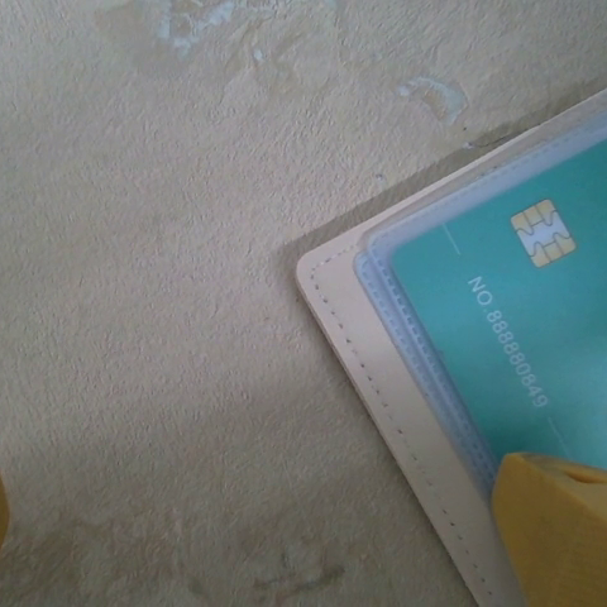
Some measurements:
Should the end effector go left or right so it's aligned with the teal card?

right

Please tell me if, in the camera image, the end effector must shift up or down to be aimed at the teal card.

up

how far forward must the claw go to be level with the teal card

2.0 centimetres

